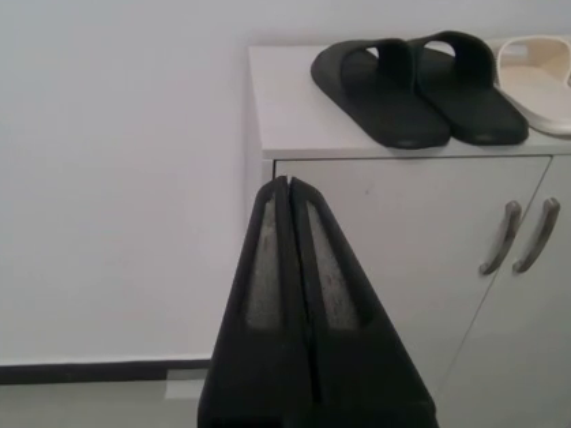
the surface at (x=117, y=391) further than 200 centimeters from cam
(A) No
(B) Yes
A
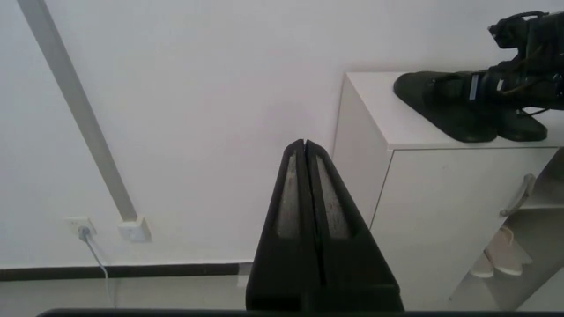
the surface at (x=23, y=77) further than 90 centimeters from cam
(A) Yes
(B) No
B
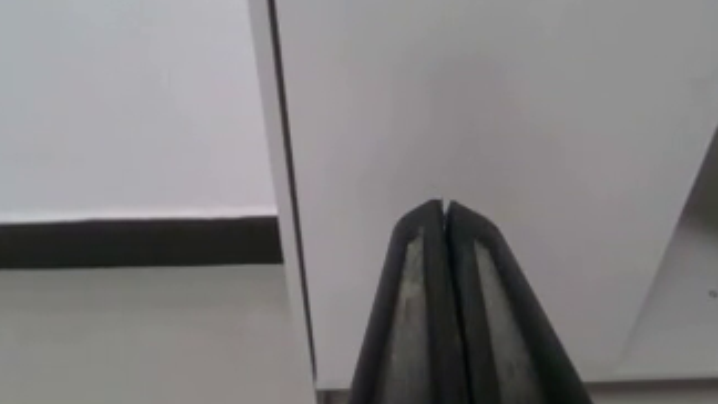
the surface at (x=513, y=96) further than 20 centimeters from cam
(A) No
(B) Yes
B
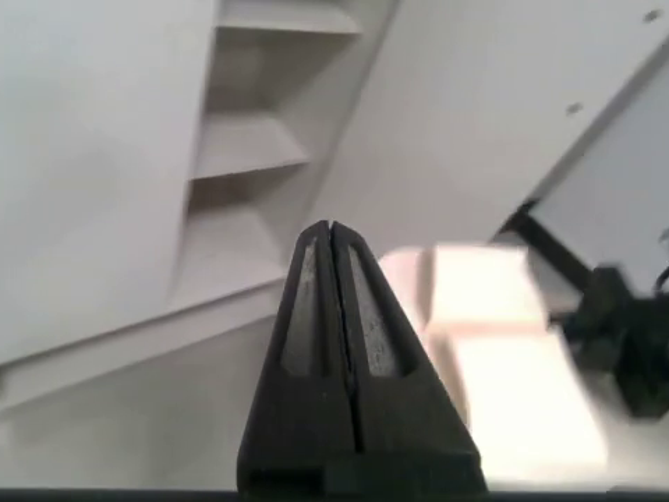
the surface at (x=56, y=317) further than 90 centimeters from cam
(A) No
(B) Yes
A
